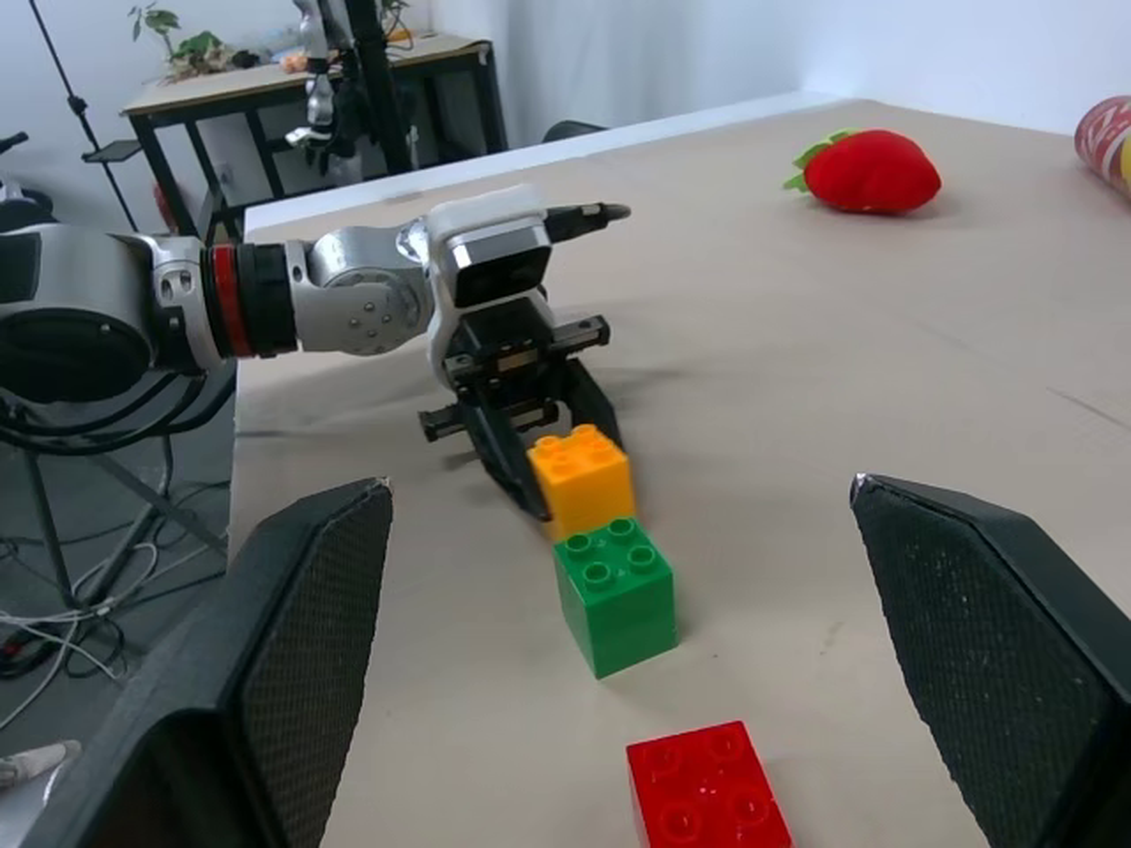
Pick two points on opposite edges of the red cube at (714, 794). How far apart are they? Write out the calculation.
Real size ≈ 3.1 cm
Edges: (636, 812), (767, 783)
Size in pixels = √((767 - 636)² + (812 - 783)²) = 134 px
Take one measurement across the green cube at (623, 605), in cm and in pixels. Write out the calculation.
Real size ≈ 4.5 cm
Edges: (591, 532), (646, 658)
Size in pixels = √((646 - 591)² + (658 - 532)²) = 137 px
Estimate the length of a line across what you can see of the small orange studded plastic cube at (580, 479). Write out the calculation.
Real size ≈ 3.4 cm
Edges: (542, 489), (628, 468)
Size in pixels = √((628 - 542)² + (489 - 468)²) = 89 px
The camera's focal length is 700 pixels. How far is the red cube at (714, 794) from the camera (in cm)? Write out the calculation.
Depth = focal length · real size / size in pixels = 700 · 3.1 / 134 = 16.2 cm
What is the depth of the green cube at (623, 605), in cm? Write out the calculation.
Depth = focal length · real size / size in pixels = 700 · 4.5 / 137 = 23.0 cm
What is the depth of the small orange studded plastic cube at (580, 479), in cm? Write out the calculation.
Depth = focal length · real size / size in pixels = 700 · 3.4 / 89 = 26.7 cm
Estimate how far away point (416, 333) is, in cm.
37.6
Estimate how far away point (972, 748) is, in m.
0.073
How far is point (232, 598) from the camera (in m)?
0.065
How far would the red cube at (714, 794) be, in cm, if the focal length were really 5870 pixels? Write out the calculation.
Depth = focal length · real size / size in pixels = 5870 · 3.1 / 134 = 135.8 cm
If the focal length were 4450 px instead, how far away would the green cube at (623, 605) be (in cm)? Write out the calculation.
Depth = focal length · real size / size in pixels = 4450 · 4.5 / 137 = 146.2 cm
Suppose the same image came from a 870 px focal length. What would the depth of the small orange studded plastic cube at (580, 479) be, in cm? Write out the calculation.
Depth = focal length · real size / size in pixels = 870 · 3.4 / 89 = 33.2 cm
